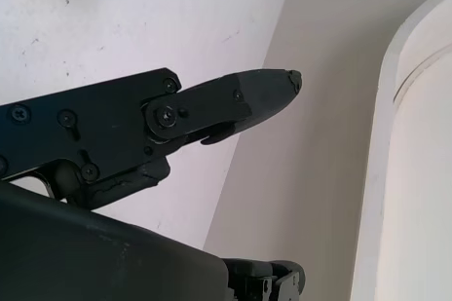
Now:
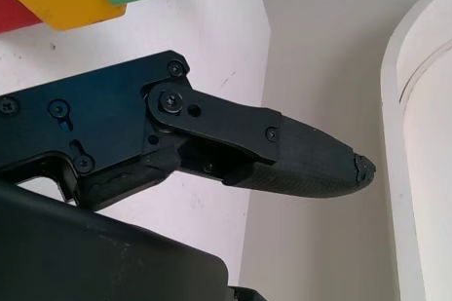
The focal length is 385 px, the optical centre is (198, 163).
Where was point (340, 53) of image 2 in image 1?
[351, 35]
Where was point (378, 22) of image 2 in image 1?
[394, 10]
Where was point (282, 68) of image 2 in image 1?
[291, 41]
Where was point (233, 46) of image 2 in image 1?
[242, 6]
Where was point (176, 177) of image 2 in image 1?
hidden
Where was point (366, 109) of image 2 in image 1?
[364, 94]
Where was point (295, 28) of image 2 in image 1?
[312, 3]
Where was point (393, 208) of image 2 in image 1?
[365, 188]
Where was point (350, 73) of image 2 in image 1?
[356, 56]
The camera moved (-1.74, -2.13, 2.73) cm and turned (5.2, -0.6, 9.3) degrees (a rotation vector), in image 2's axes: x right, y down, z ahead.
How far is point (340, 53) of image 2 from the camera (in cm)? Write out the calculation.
Same point in image 1: (351, 35)
Lens distortion: small
Without the rotation = (351, 35) rotated by (-5.2, 0.6, -9.3) degrees = (332, 50)
Shift in x = 332 - 340 = -8 px, too small to triangulate
Depth by eye ≈ 121.2 cm
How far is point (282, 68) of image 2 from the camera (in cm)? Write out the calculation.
Same point in image 1: (291, 41)
Lens distortion: small
Without the rotation = (291, 41) rotated by (-5.2, 0.6, -9.3) degrees = (275, 65)
Shift in x = 275 - 282 = -7 px, too small to triangulate
Depth by eye ≈ 126.5 cm
